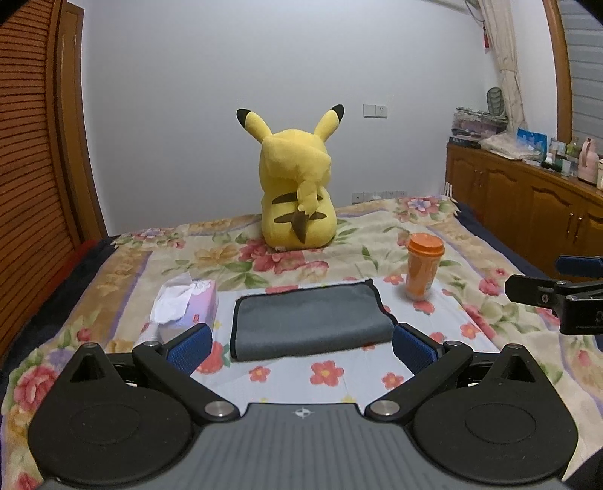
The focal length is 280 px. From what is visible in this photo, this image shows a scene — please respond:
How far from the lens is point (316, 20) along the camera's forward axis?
1.248 meters

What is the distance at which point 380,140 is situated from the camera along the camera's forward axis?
1675 mm

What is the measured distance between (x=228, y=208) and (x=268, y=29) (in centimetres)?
119.7

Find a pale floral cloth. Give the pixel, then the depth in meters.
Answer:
[324, 377], 0.407 meters

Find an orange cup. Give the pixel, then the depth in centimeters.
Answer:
[424,266], 52.0 centimeters

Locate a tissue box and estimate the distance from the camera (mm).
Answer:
[192, 307], 479 mm

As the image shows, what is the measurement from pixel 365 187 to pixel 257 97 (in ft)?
3.003

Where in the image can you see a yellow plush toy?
[298,196]

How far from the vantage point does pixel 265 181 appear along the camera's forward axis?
32.35 inches

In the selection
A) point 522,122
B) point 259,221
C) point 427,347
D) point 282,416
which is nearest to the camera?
point 282,416

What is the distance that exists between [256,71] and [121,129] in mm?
934

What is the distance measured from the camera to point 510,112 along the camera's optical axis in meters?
1.238

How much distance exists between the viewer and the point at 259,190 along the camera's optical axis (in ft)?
5.652

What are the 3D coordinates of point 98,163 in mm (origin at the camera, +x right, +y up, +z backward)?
(-1391, 662, -1429)

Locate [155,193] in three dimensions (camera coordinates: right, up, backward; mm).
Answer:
(-977, 443, -1616)

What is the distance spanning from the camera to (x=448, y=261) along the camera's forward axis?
72.6 centimetres

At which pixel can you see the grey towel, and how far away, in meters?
(309, 320), 0.508 meters

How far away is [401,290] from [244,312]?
0.344 meters

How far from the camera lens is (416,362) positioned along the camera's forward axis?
4.34 inches

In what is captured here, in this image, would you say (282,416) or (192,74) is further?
(192,74)

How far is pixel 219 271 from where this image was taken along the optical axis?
0.744 metres

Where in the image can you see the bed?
(471, 241)

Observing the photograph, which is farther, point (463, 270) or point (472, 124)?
point (472, 124)
